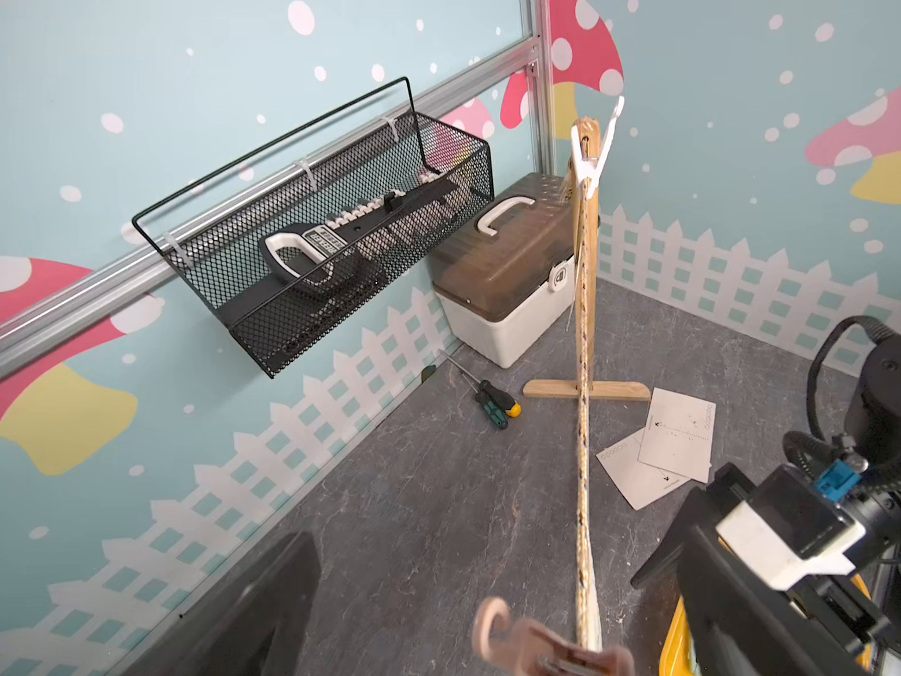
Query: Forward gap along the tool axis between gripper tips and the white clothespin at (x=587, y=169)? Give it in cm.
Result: 28.4
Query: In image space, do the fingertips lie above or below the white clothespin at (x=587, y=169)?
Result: below
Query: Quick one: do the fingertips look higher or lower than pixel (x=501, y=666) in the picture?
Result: higher
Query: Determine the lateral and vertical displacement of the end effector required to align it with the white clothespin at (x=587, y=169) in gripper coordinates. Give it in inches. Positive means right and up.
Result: [3.1, 2.3]
